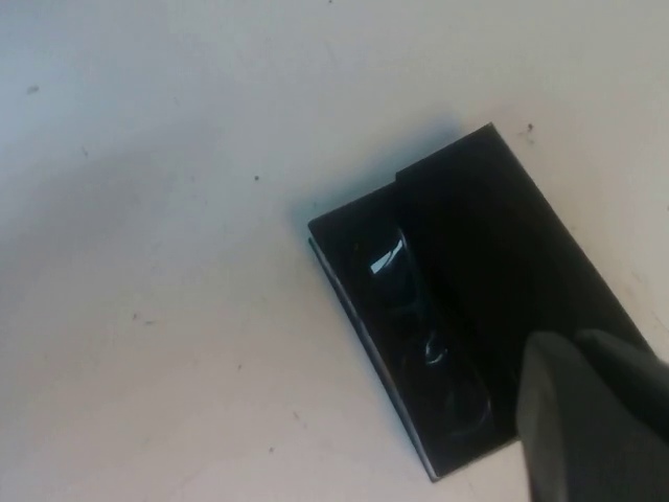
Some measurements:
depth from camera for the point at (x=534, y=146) 16.7 in
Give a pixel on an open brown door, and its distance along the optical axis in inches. can't see any open brown door
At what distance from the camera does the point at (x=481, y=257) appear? 14.4 in
